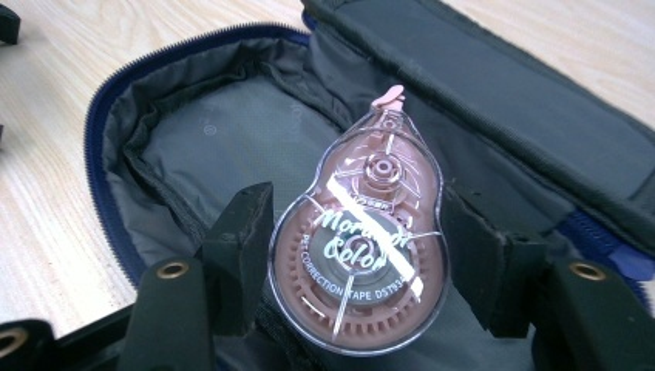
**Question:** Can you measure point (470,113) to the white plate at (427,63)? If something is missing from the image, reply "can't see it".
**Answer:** can't see it

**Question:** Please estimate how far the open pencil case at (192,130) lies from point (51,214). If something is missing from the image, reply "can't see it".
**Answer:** approx. 84 mm

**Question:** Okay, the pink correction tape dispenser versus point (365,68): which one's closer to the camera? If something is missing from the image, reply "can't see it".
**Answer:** the pink correction tape dispenser

